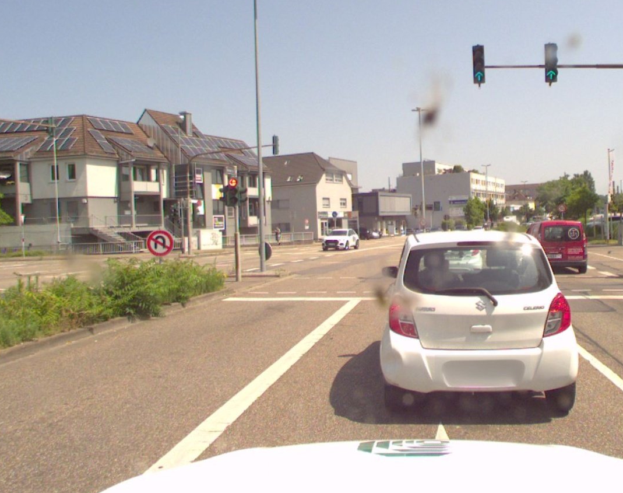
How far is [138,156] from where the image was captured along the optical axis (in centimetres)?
4990

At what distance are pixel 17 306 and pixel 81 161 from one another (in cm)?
4116

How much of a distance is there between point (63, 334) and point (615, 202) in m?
38.0

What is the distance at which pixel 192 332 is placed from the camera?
9161mm

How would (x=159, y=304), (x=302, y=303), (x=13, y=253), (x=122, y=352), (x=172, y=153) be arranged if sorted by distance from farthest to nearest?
(x=172, y=153) → (x=13, y=253) → (x=302, y=303) → (x=159, y=304) → (x=122, y=352)

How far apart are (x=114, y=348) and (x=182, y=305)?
4430 millimetres

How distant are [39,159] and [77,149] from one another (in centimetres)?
319

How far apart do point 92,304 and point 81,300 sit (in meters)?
0.32

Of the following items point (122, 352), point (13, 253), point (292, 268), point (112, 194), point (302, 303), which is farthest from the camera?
point (112, 194)

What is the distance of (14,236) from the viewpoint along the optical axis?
48.2 meters

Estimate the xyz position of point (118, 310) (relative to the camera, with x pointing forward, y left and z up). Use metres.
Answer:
(10.30, 3.18, -1.05)

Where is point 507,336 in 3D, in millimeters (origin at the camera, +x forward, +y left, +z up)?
(4310, -1561, -705)

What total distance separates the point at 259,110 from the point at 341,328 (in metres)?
12.5

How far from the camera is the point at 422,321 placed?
4.45m

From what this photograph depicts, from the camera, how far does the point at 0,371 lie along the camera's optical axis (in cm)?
700

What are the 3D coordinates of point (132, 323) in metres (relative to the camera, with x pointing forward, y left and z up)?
(10.30, 2.96, -1.28)

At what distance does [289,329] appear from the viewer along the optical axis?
29.8ft

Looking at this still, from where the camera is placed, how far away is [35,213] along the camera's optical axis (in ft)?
162

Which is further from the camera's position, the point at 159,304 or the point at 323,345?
the point at 159,304

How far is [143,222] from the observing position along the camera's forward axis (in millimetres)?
52484

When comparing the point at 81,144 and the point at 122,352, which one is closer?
the point at 122,352

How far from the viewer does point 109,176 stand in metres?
49.5

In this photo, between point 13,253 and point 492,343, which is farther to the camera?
point 13,253
